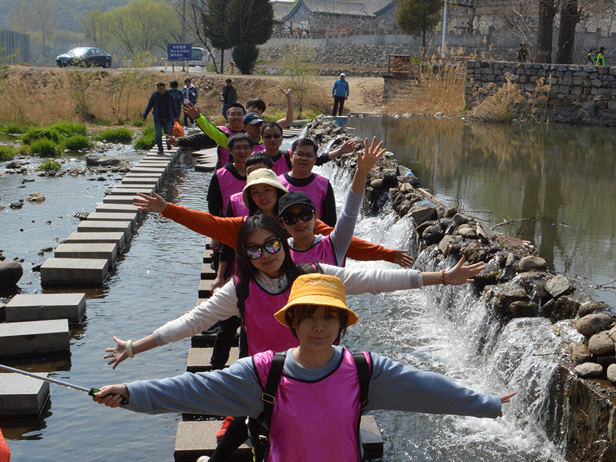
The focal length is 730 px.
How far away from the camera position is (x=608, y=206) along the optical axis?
445 inches

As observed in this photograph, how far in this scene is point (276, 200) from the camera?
421cm

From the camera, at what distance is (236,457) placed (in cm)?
476

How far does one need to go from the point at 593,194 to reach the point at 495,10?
145 ft

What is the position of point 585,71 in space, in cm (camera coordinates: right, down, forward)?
(903, -521, 2338)

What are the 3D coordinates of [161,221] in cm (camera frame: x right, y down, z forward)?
(-234, -15, 1217)

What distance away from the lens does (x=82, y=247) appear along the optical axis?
918 cm

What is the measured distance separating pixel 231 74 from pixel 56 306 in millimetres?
35746

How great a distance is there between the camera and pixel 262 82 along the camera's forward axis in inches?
1460

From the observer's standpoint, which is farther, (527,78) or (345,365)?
(527,78)

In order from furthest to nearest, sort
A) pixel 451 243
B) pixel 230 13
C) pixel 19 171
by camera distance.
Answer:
pixel 230 13 → pixel 19 171 → pixel 451 243

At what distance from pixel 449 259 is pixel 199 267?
3.20 m

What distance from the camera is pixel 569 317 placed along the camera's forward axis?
6.10 metres

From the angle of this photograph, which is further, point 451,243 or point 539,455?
point 451,243

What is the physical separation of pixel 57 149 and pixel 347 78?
2497 centimetres

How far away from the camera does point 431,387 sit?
2.58 metres

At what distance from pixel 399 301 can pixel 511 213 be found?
3059 mm

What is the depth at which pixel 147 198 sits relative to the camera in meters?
4.36

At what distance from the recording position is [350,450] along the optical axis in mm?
2513

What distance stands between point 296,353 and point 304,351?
0.05m

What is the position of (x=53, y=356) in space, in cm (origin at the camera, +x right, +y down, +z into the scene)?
(-216, 108, 650)

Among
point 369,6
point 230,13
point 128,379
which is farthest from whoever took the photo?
point 369,6
